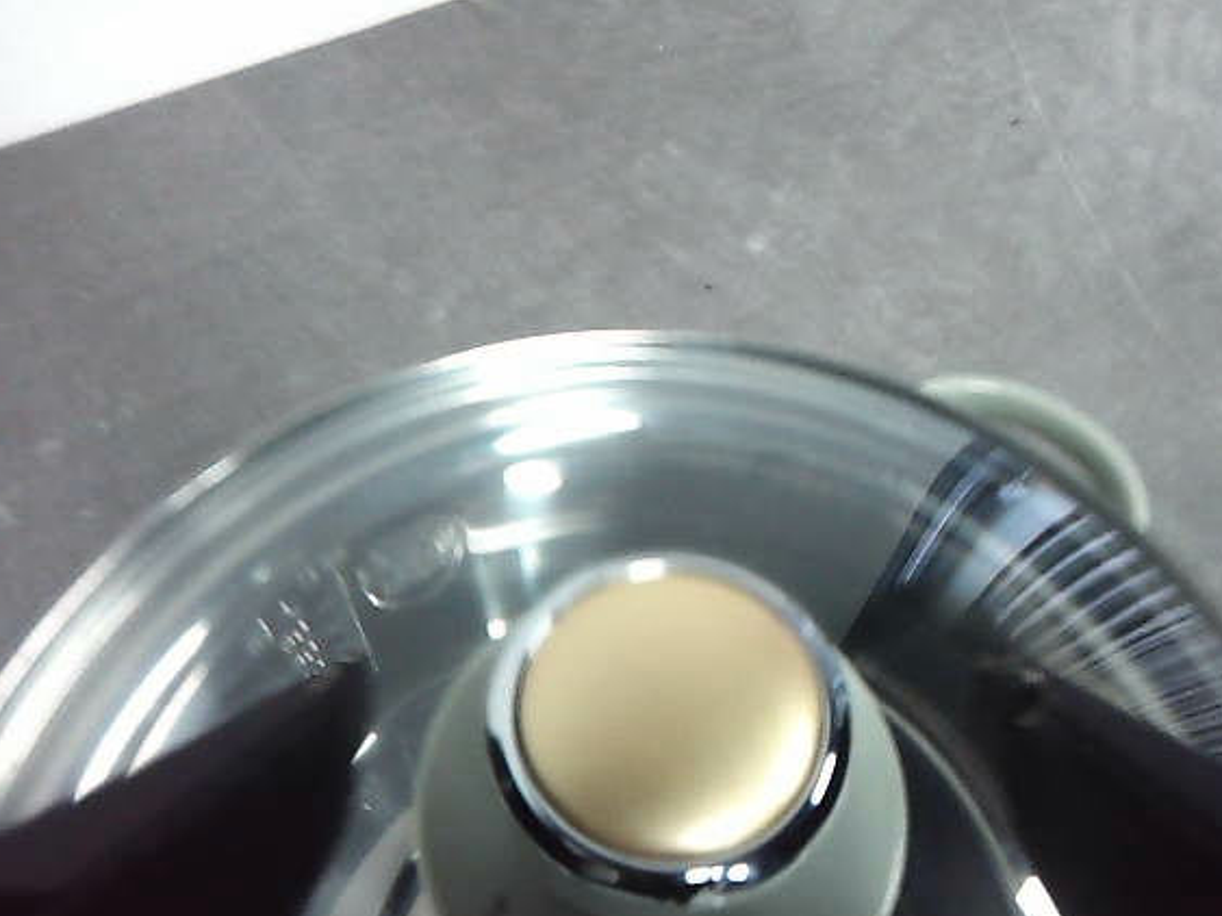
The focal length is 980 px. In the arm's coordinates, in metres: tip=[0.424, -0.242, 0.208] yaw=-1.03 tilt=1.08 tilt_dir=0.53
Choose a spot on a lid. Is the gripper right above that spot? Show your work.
Lid: pixel (387, 535)
Going straight down, the gripper lands at: (675, 680)
Offset right in the picture ≈ -0.062 m
Offset up in the picture ≈ 0.066 m
Picture right, in the arm's axes = (cos(yaw), sin(yaw)) = (cos(-1.03), sin(-1.03)) = (0.515, -0.857)
Picture up, in the arm's axes = (-sin(yaw), cos(yaw)) = (0.857, 0.515)
Move = offset right × picture right + offset up × picture up = -0.062 × (0.515, -0.857) + 0.066 × (0.857, 0.515) = (0.025, 0.087) m
Target = tip + move = (0.424, -0.242) + (0.025, 0.087) = (0.449, -0.155) m
Distance to move = √(0.025² + 0.087²) = 0.091 m
Lined up (within 0.02 m)? 0.091 ≥ 0.02, so no
